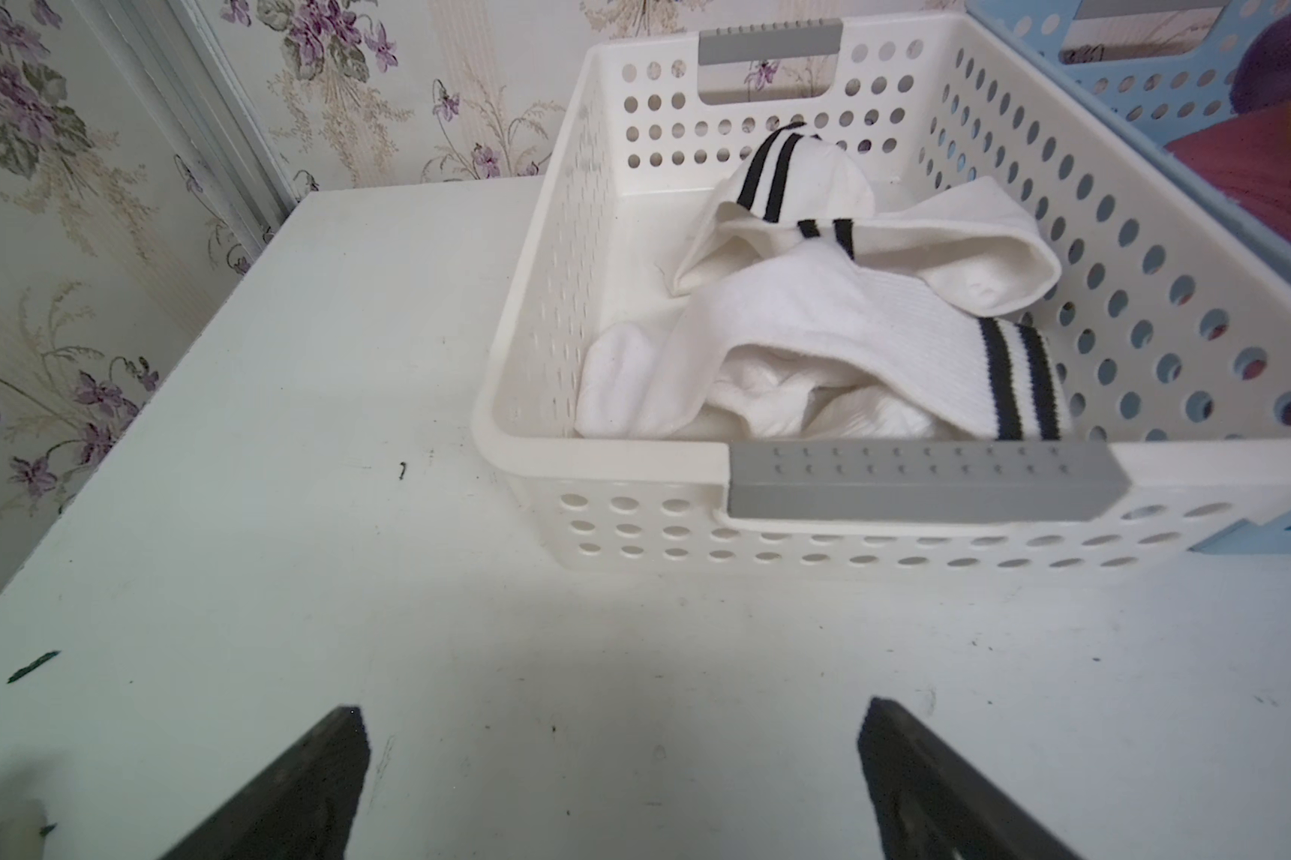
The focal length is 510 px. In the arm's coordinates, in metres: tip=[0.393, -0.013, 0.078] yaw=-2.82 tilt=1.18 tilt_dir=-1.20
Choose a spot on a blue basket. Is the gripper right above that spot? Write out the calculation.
Blue basket: pixel (1124, 88)
Spot straight below the gripper: (645, 790)
Error right in the image ≈ 0.305 m
Error up in the image ≈ 0.327 m
Image right, in the arm's axes = (cos(yaw), sin(yaw)) = (cos(-2.82), sin(-2.82)) = (-0.949, -0.316)
Image up, in the arm's axes = (-sin(yaw), cos(yaw)) = (0.316, -0.949)
Move = error right · image right + error up · image up = 0.305 · (-0.949, -0.316) + 0.327 · (0.316, -0.949) = (-0.186, -0.407) m
Target = tip + move = (0.393, -0.013) + (-0.186, -0.407) = (0.207, -0.420) m
Length of the move = √((-0.186)² + (-0.407)²) = 0.447 m
Lined up (within 0.02 m)? 0.447 ≥ 0.02, so no
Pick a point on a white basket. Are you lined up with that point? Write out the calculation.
White basket: pixel (944, 110)
Spot straight below the gripper: (645, 790)
Error right in the image ≈ 0.181 m
Error up in the image ≈ 0.291 m
Image right, in the arm's axes = (cos(yaw), sin(yaw)) = (cos(-2.82), sin(-2.82)) = (-0.949, -0.316)
Image up, in the arm's axes = (-sin(yaw), cos(yaw)) = (0.316, -0.949)
Move = error right · image right + error up · image up = 0.181 · (-0.949, -0.316) + 0.291 · (0.316, -0.949) = (-0.080, -0.333) m
Target = tip + move = (0.393, -0.013) + (-0.080, -0.333) = (0.313, -0.346) m
Length of the move = √((-0.080)² + (-0.333)²) = 0.342 m
Lined up (within 0.02 m)? 0.342 ≥ 0.02, so no
